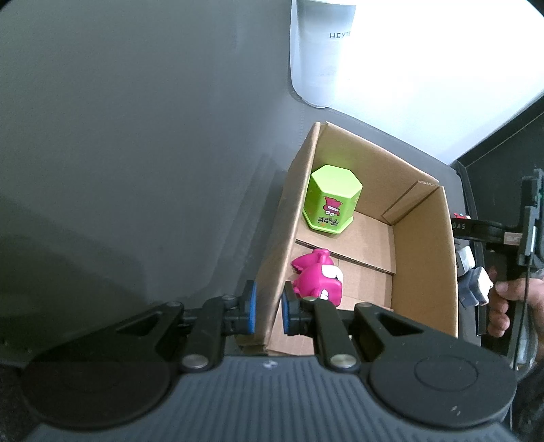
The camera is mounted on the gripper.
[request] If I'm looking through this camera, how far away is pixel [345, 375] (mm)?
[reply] approx. 55 millimetres
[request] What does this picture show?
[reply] A black gripper reaches over an open cardboard box holding a green hexagonal object and a bright pink object, with a person's hand at the right edge.
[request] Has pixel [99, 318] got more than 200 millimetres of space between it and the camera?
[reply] no
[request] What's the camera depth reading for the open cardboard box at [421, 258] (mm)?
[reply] approx. 234 millimetres
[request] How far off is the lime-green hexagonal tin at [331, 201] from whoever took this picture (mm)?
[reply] approx. 236 millimetres
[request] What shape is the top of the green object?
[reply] Its top is a hexagon.
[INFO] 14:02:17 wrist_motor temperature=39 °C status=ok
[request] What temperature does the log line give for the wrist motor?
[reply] 39 °C
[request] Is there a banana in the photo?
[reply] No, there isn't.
